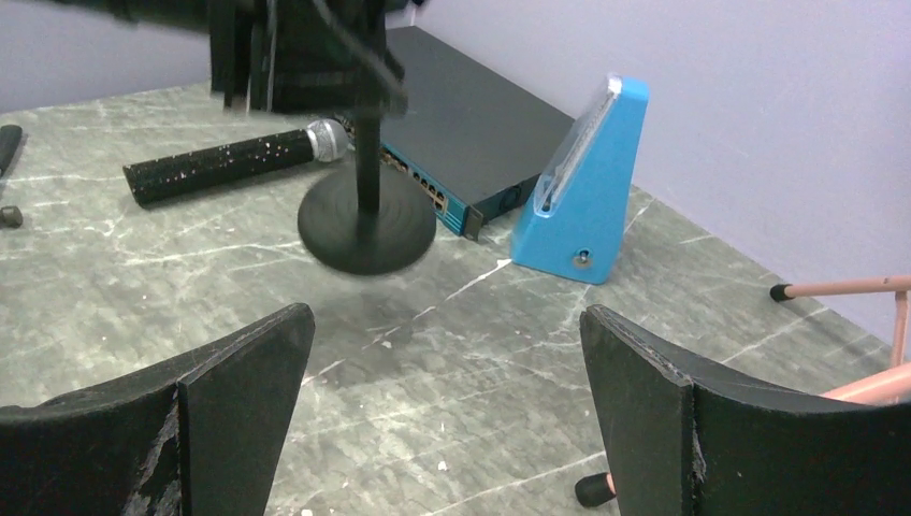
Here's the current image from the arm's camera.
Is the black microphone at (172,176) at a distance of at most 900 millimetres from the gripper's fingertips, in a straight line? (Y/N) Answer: Y
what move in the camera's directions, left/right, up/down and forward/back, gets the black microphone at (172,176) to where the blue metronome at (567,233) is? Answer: 397 millimetres right, 57 millimetres down and 7 millimetres forward
